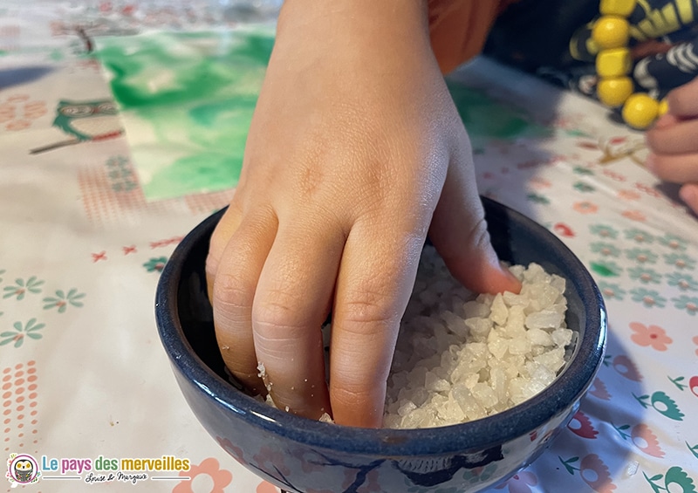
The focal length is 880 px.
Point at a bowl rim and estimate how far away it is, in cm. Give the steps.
Pixel: (389, 438)
Edge pixels: (173, 365), (591, 379)
Apparent size = √((591 − 173)² + (379 − 365)²) = 418 px
Real size ≈ 11.0 cm
Distance from the camera = focal length × real size ÷ apparent size = 880 × 11.0 ÷ 418 = 23.2 cm
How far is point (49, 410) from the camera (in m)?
0.287
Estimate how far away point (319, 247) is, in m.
0.245
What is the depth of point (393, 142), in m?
0.258
